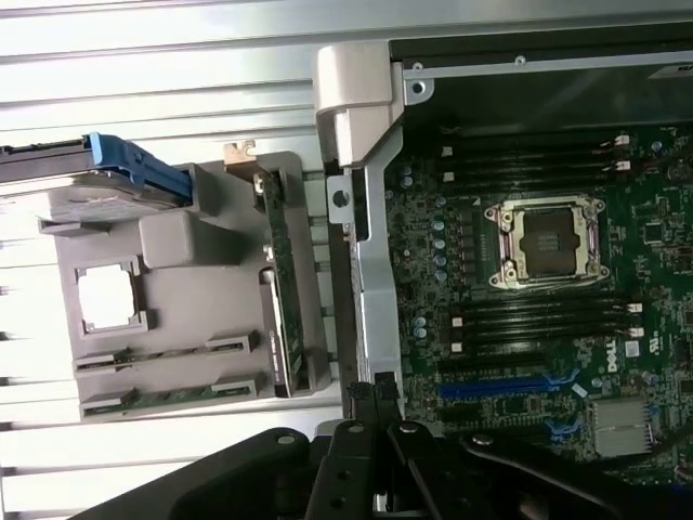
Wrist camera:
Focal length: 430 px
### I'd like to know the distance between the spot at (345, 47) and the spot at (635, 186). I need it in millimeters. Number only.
292

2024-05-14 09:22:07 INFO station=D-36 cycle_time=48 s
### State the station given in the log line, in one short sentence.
The station is D-36.

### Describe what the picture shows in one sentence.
A black gripper reaches in over an open computer chassis with a green Dell motherboard, next to a grey tray holding a drive, a processor, memory sticks and a circuit card on a slatted metal surface.

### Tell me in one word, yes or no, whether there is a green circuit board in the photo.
Yes

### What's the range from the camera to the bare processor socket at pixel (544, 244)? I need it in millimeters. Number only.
355

